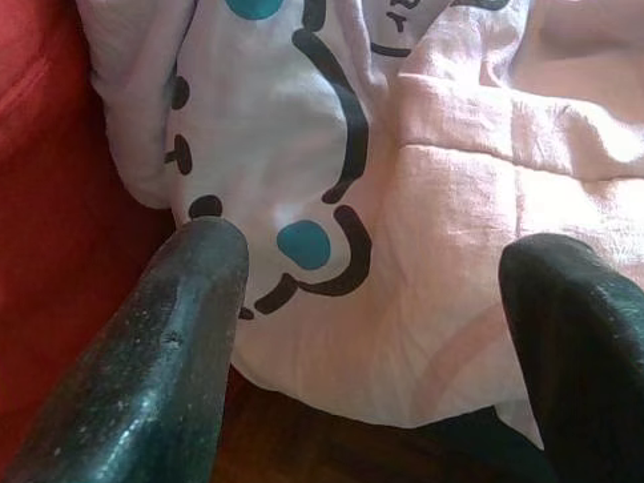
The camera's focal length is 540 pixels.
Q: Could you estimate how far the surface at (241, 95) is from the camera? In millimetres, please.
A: roughly 255 millimetres
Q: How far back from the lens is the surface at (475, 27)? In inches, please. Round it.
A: roughly 9 inches
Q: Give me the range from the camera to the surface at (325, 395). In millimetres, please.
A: roughly 259 millimetres
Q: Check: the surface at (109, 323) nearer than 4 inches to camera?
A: yes
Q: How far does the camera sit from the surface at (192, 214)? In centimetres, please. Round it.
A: roughly 30 centimetres
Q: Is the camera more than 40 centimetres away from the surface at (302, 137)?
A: no
